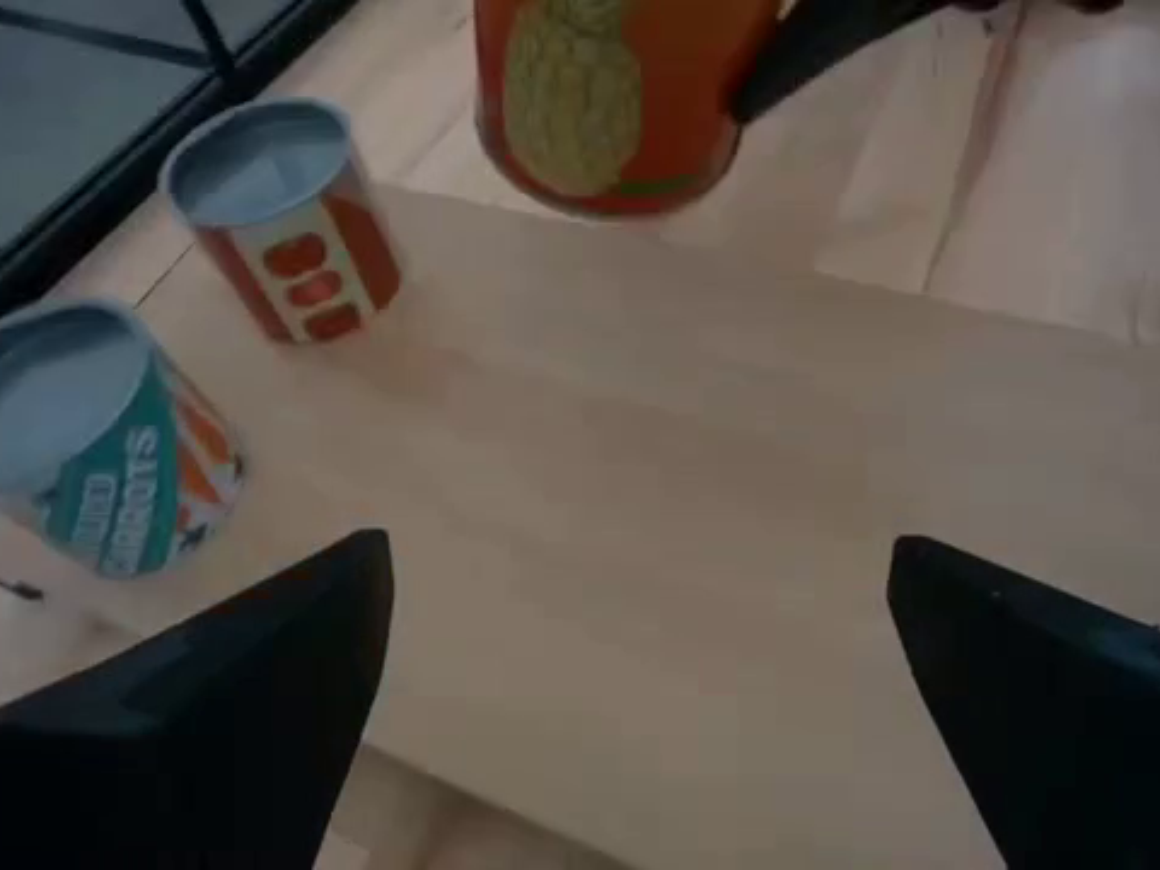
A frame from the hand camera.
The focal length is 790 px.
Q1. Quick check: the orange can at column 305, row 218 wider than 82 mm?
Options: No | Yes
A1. No

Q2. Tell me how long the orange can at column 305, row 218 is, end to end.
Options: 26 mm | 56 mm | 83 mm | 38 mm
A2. 83 mm

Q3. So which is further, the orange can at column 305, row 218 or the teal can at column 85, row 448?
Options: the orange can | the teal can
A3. the orange can

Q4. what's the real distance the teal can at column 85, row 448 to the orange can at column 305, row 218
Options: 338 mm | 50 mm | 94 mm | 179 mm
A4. 94 mm

